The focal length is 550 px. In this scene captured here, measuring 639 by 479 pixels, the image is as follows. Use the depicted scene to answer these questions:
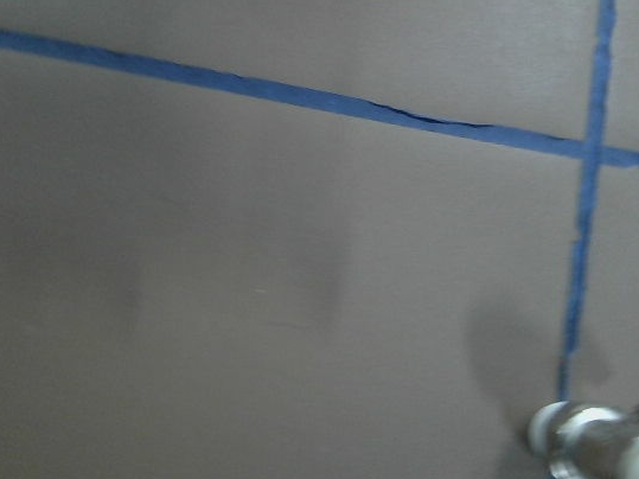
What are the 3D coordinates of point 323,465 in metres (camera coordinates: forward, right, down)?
(0.264, 0.002, 0.109)

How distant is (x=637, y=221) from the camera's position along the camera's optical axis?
28.0 centimetres

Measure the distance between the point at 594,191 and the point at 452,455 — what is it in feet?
0.496

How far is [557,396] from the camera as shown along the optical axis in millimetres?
270

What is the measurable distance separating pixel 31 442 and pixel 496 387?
8.89 inches

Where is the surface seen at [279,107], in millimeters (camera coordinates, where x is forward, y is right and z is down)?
(281, -20, -67)

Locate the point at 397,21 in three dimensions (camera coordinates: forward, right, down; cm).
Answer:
(28.7, 4.0, -11.3)

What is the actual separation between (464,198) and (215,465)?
0.587ft

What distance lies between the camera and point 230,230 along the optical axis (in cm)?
27.4

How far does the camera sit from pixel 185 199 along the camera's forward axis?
0.903ft

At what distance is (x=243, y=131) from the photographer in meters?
0.279

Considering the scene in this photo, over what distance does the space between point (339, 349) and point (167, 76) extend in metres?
0.162

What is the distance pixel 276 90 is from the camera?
28.2 cm

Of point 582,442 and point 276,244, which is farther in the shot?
point 276,244

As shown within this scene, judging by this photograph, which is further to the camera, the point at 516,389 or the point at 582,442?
the point at 516,389

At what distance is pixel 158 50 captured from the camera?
282 millimetres

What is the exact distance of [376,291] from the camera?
273mm

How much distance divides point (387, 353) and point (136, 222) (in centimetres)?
13.9

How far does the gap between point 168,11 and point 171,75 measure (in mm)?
34

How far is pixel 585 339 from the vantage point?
273mm
